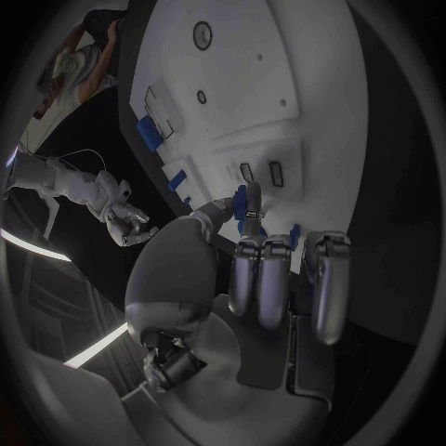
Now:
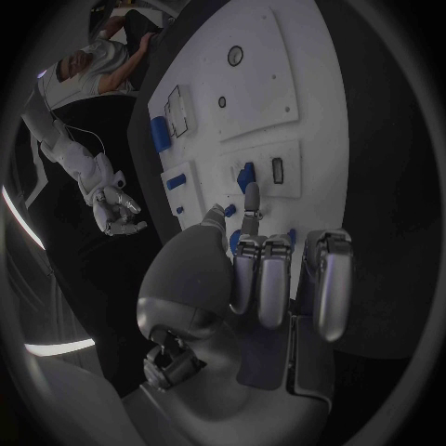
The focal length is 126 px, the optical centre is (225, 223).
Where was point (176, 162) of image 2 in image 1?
[173, 156]
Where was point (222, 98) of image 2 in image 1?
[200, 93]
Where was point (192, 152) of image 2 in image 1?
[186, 148]
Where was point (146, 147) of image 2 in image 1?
[141, 141]
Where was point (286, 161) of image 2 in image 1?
[286, 163]
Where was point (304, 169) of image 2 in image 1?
[307, 171]
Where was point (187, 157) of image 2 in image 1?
[182, 152]
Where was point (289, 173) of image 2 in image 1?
[290, 177]
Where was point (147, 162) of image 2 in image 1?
[146, 154]
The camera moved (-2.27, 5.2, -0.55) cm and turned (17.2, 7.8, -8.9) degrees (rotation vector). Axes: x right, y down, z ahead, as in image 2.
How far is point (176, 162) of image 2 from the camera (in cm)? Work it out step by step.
Same point in image 1: (173, 156)
Lens distortion: too large to triangulate
Depth ≈ 26.1 cm
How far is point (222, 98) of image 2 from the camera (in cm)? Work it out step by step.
Same point in image 1: (200, 93)
Lens distortion: too large to triangulate
Depth ≈ 13.2 cm
